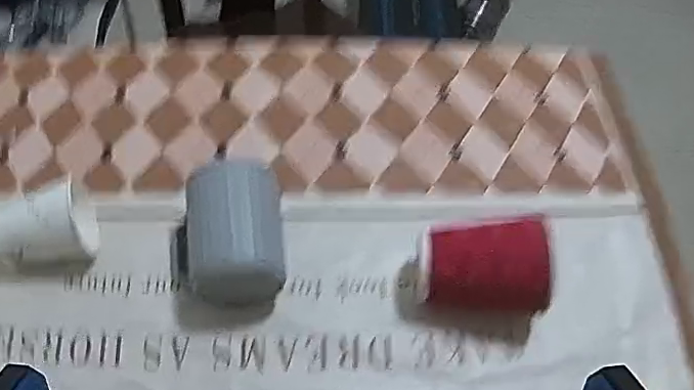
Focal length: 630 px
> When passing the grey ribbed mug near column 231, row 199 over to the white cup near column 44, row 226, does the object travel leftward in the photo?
Yes.
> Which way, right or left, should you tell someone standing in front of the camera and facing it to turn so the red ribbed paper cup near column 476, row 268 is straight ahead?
Left.
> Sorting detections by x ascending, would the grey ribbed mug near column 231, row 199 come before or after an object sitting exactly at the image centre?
Before.
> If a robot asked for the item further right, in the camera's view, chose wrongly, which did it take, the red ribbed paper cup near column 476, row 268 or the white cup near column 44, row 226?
The white cup.
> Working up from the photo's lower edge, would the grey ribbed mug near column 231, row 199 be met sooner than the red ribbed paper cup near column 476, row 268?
No.
